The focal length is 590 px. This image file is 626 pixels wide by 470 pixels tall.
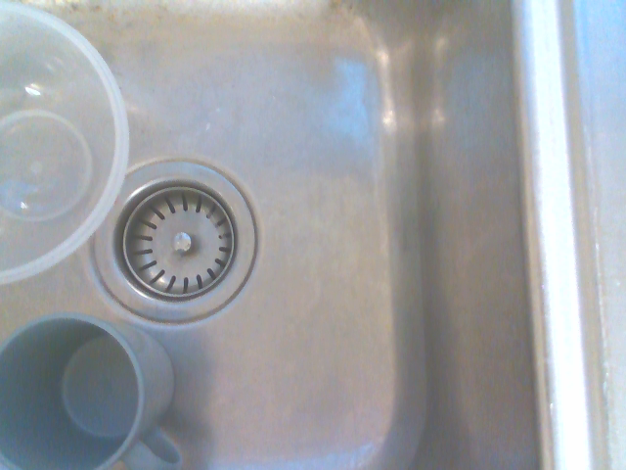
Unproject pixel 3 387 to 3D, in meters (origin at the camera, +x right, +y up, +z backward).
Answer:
(-0.170, -0.086, -0.327)

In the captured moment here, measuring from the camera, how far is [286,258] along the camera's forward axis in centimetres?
40.3

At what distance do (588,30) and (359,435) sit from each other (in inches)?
11.17

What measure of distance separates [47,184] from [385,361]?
0.259m

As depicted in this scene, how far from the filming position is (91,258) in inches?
16.02

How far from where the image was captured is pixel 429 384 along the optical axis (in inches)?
15.27

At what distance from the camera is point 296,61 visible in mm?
411

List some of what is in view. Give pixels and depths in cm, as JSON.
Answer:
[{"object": "basin floor", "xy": [323, 196], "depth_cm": 40.5}]

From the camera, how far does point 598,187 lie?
204 mm

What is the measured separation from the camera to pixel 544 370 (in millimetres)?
206

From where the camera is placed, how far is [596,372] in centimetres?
20.1

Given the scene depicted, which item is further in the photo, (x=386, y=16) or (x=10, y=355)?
(x=386, y=16)

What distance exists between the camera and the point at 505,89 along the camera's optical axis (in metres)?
0.236

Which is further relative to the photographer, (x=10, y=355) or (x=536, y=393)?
(x=10, y=355)

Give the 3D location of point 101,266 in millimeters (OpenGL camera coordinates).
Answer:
(-145, -25, -407)

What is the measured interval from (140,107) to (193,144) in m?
0.045

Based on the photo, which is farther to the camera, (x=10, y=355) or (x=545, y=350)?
(x=10, y=355)

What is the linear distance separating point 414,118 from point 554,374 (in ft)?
0.759
